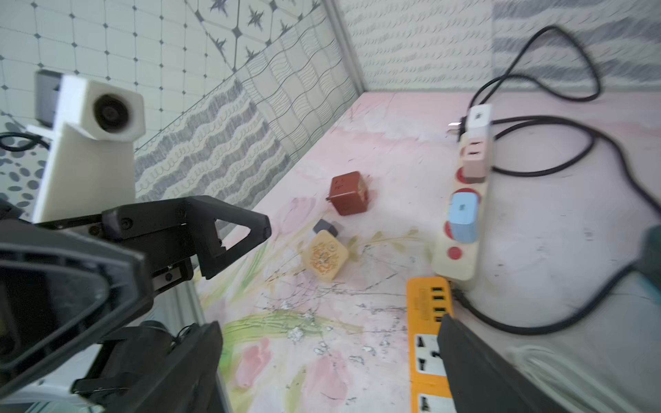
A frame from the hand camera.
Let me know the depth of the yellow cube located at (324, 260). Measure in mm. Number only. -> 342
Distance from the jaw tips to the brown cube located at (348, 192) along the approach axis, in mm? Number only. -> 312
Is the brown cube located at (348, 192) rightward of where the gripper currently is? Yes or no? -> yes
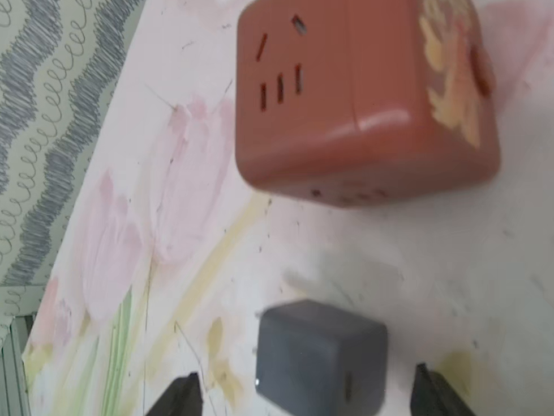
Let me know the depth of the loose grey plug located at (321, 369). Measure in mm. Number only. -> 111
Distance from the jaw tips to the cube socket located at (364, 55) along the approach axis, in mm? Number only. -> 22
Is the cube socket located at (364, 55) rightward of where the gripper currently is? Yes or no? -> yes
